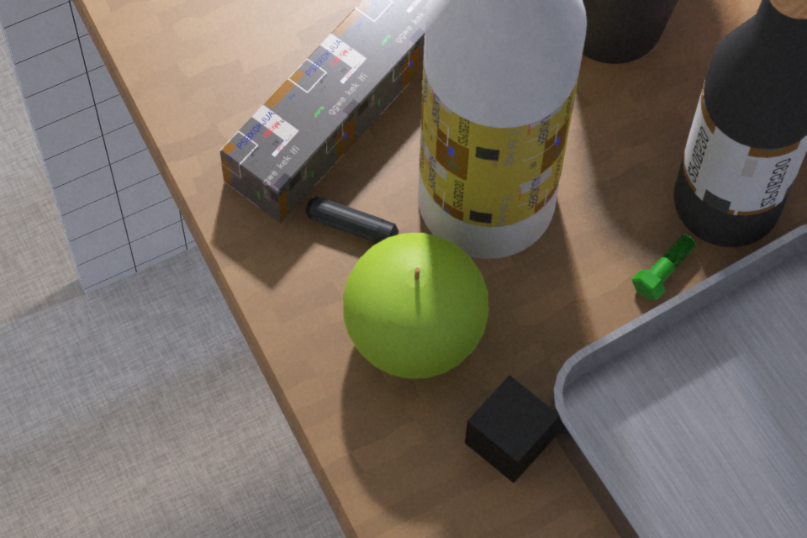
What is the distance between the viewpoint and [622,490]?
3.575 ft

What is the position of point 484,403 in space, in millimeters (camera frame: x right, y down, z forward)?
(41, 68, 1076)

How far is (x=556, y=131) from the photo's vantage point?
1.04 meters

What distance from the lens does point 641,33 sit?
116.2cm

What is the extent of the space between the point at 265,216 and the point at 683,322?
23.4 cm

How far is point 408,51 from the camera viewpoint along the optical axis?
1.16 m

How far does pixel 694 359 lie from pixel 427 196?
0.17 m

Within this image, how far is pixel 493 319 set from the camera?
1.13 meters

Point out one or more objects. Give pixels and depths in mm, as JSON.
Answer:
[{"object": "block", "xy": [511, 429], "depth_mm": 1071}]

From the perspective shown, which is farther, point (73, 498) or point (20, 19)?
point (73, 498)

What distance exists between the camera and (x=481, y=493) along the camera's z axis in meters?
1.09

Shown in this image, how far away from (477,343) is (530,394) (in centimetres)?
3.9

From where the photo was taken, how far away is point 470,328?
3.521 feet

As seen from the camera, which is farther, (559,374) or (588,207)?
(588,207)

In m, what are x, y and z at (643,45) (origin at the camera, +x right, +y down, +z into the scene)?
(0.135, -0.125, 1.183)

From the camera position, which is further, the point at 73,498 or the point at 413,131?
the point at 73,498

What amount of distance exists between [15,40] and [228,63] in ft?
1.82

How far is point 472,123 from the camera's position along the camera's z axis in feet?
3.32
